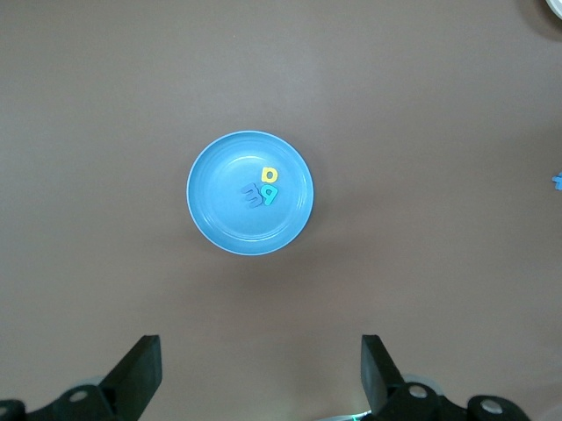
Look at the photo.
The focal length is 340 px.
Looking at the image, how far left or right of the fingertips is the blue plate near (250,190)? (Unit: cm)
left 4.3
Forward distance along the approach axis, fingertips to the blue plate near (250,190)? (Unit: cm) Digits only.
38.9
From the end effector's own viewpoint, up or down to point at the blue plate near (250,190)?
up
